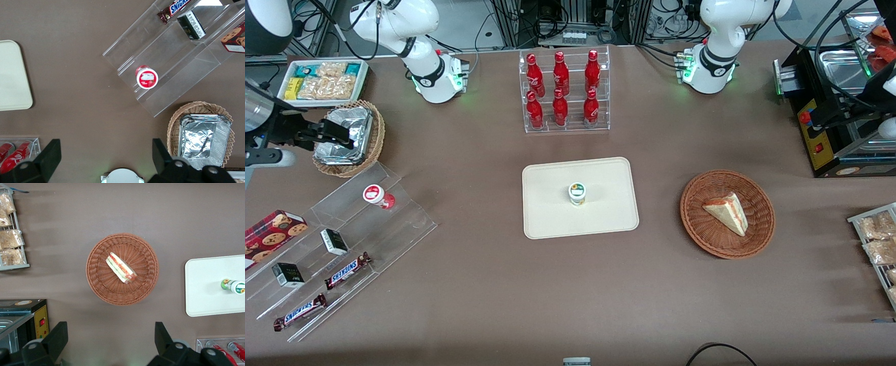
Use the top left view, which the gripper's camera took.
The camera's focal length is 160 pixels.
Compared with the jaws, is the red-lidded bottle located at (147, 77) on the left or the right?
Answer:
Right.
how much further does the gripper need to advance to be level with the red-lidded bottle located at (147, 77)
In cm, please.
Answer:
25.5 cm.
